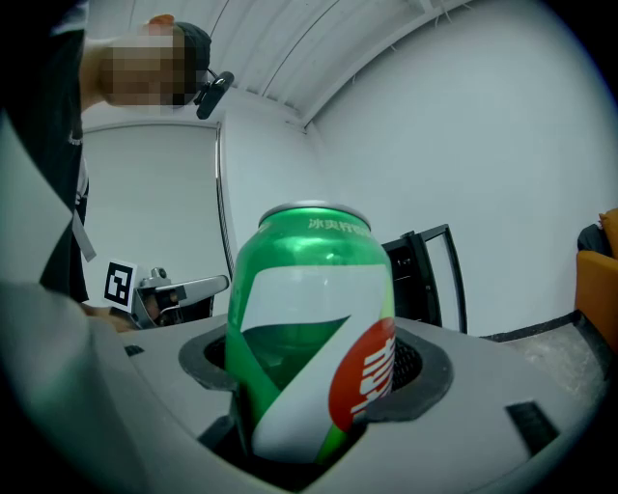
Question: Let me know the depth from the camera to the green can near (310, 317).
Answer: From where the picture was taken, the green can near (310, 317) is about 5.1 cm away.

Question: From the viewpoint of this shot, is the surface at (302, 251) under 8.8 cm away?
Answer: yes

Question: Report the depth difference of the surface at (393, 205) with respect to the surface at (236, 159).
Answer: The surface at (393, 205) is more remote from the camera than the surface at (236, 159) by 18.5 cm.

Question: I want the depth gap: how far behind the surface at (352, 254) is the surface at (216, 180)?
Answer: The surface at (216, 180) is more remote from the camera than the surface at (352, 254) by 95.9 cm.

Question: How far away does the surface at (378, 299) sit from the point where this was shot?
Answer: Seen from the camera, the surface at (378, 299) lies at a depth of 6.1 cm.

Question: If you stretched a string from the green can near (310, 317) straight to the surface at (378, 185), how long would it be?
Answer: The Euclidean distance from the green can near (310, 317) to the surface at (378, 185) measures 139.6 cm.

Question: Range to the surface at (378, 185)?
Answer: The camera sees the surface at (378, 185) at a depth of 118.1 cm.

